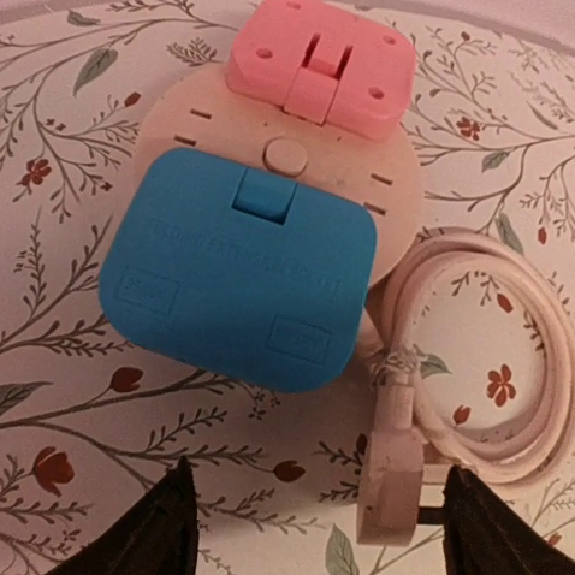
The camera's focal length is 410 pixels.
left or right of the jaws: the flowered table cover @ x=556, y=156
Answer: Right.
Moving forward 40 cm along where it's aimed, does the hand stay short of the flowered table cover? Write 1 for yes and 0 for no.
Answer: 0
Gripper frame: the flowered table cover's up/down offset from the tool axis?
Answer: Up by 6.5 cm.
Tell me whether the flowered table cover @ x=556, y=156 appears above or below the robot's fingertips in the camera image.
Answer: Above.
